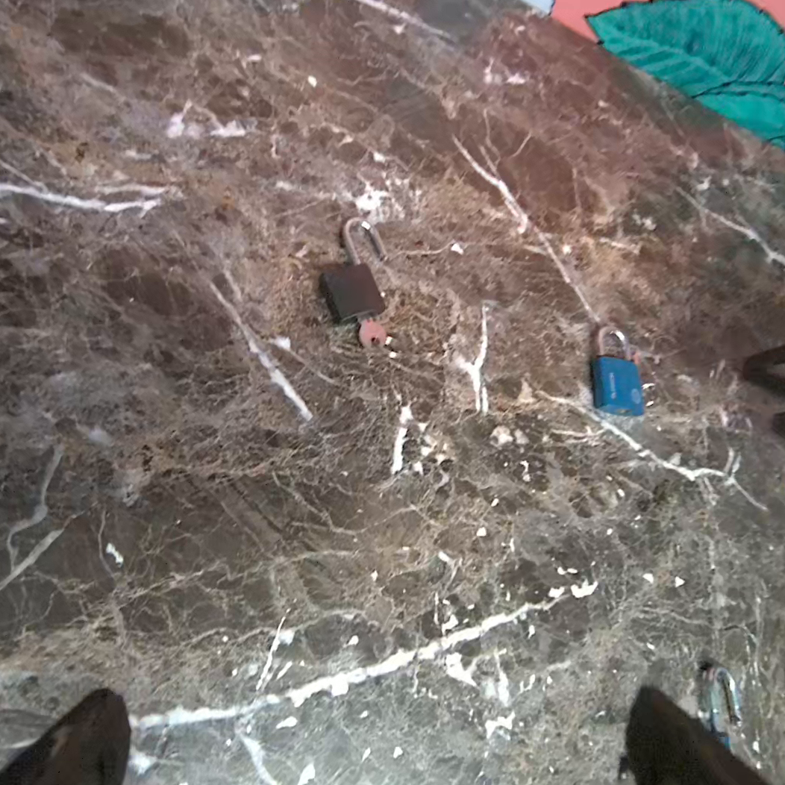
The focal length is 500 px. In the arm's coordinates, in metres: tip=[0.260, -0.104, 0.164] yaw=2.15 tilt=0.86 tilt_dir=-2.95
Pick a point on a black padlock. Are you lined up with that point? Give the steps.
Black padlock: pixel (351, 292)
Spot straight below the gripper: (235, 651)
Gap right in the picture ≈ 0.048 m
Gap up in the picture ≈ 0.175 m
Picture right, in the arm's axes = (cos(yaw), sin(yaw)) = (cos(2.15), sin(2.15)) = (-0.547, 0.837)
Picture up, in the arm's axes = (-sin(yaw), cos(yaw)) = (-0.837, -0.547)
Move = gap right × picture right + gap up × picture up = 0.048 × (-0.547, 0.837) + 0.175 × (-0.837, -0.547) = (-0.173, -0.056) m
New position = tip + move = (0.260, -0.104) + (-0.173, -0.056) = (0.087, -0.160) m
Length of the move = √((-0.173)² + (-0.056)²) = 0.182 m
Lined up (within 0.02 m)? 0.182 ≥ 0.02, so no
